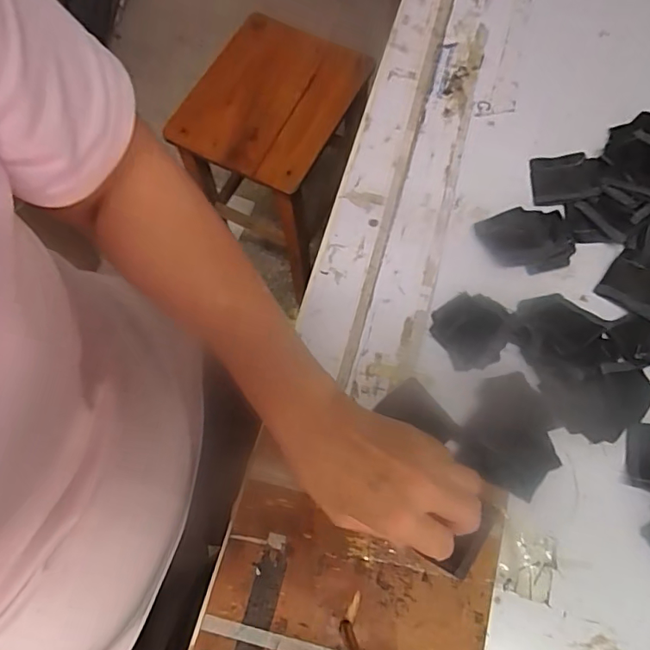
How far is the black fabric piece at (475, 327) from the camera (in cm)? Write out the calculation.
Opposite edges: (429, 330), (511, 330)
Physical span ≈ 6.4 cm
Span in the image = 511 − 429 = 82 px
Focal length ≈ 500 px
Depth = focal length × physical span ÷ span in the image = 500 × 6.4 ÷ 82 = 39.0 cm
